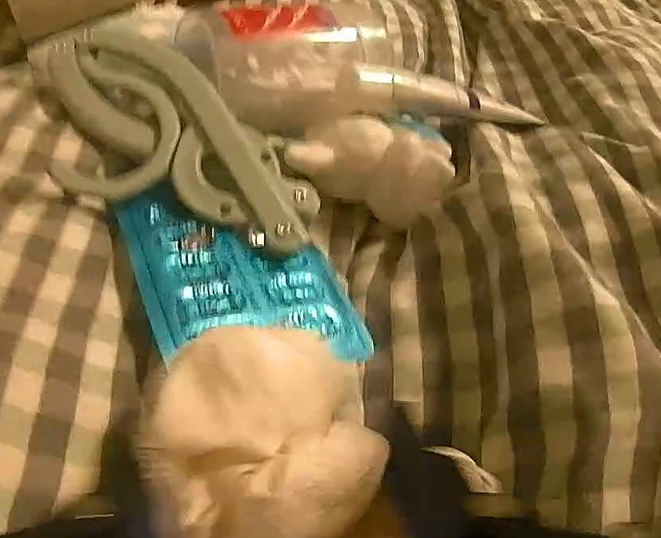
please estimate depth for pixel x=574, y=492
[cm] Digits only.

10.3

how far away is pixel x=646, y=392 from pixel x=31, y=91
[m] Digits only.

0.238

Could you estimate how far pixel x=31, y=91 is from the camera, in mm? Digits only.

166

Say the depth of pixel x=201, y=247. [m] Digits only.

0.155

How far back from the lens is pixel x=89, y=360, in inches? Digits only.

4.8

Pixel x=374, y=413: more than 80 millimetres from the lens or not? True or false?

True.

